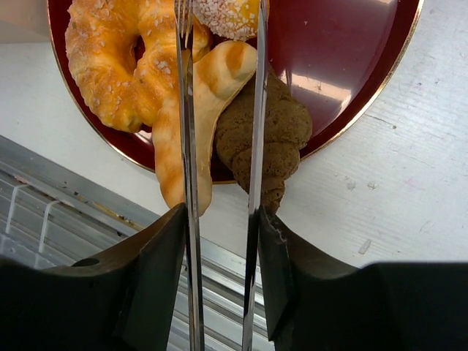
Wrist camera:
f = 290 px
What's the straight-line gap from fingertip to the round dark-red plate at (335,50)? 15.8 cm
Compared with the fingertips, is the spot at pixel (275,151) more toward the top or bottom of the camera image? top
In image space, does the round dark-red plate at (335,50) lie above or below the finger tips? above
